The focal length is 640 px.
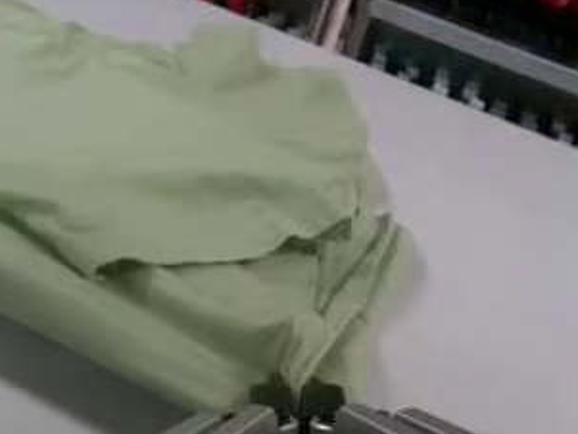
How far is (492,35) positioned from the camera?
4.200 feet

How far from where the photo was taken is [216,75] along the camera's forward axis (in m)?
0.48

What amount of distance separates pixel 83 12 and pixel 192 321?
405mm

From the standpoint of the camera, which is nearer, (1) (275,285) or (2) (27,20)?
(1) (275,285)

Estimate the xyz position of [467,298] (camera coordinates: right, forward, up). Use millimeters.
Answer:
(105, 373, -48)

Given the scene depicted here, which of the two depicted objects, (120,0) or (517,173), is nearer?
(517,173)

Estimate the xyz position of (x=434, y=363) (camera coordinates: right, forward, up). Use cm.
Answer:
(7.3, 31.7, -7.4)

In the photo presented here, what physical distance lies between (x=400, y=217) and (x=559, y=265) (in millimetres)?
118

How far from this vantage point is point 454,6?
129.9cm

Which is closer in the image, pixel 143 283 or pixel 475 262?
pixel 143 283

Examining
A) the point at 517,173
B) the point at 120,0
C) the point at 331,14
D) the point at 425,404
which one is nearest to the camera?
the point at 425,404

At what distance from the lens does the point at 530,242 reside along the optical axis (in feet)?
1.48

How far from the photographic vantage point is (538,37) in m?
1.28

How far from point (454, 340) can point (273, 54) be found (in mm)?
368

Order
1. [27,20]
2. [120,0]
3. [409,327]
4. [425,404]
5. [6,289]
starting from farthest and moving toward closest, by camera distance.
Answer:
[120,0]
[27,20]
[409,327]
[425,404]
[6,289]

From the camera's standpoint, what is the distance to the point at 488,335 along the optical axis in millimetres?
350

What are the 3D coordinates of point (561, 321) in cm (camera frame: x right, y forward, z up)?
(16.5, 38.2, -6.3)

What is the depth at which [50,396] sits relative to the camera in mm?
238

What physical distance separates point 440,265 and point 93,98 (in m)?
0.25

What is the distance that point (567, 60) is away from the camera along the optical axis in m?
1.28

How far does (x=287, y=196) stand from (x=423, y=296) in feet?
0.32

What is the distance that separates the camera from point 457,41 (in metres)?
1.29

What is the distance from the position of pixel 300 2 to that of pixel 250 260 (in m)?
1.35
